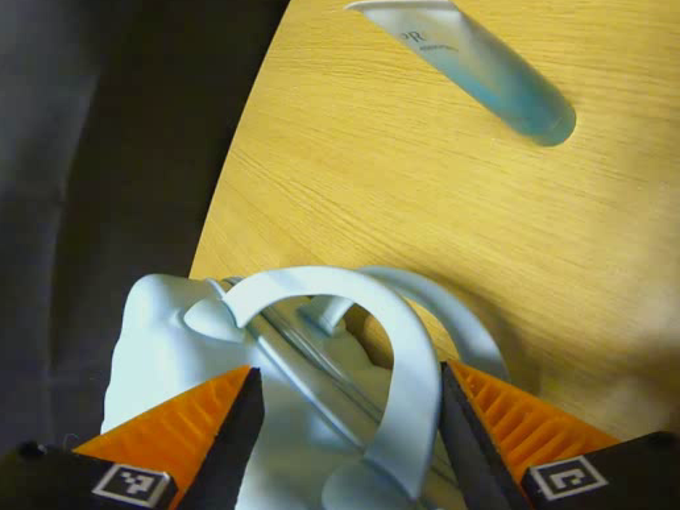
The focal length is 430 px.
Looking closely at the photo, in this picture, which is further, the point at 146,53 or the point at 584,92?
the point at 146,53

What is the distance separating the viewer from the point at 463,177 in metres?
0.253

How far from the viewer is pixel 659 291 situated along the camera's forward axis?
0.522ft

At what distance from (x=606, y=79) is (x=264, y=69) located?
0.389m

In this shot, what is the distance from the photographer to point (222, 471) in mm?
96

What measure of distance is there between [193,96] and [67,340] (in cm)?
40.0

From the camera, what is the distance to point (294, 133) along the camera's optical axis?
39.0 cm

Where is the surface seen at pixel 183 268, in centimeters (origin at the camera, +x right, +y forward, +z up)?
(-20.6, 52.6, -2.5)

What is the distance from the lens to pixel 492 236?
234mm

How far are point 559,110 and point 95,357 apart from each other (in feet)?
2.023

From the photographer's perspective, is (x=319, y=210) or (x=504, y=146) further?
(x=319, y=210)

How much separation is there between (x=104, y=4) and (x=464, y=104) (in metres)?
0.388

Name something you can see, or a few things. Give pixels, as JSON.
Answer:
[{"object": "pale blue tube", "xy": [472, 66]}]

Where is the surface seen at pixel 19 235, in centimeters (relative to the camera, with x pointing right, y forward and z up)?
(-37.3, 38.2, 0.9)

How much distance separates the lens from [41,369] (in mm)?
463

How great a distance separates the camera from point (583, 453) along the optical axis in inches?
3.12

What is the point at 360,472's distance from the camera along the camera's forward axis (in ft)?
0.398

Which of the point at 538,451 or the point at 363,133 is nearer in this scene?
the point at 538,451
